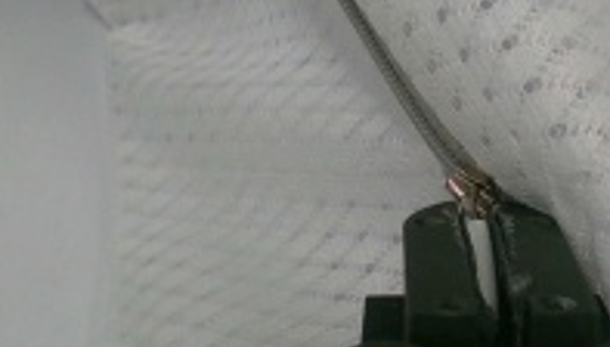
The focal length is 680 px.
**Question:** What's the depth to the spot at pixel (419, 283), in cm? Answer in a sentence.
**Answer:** In this image, the depth of the spot at pixel (419, 283) is roughly 7.9 centimetres.

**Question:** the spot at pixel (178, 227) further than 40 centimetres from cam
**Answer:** Nope.

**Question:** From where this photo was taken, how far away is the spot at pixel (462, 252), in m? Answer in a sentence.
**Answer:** The camera is separated from the spot at pixel (462, 252) by 0.085 metres.

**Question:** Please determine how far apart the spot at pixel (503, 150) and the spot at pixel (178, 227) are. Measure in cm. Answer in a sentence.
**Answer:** In the real scene, the spot at pixel (503, 150) and the spot at pixel (178, 227) are separated by 8.6 centimetres, point to point.

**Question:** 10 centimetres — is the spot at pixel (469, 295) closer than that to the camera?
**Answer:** Yep.

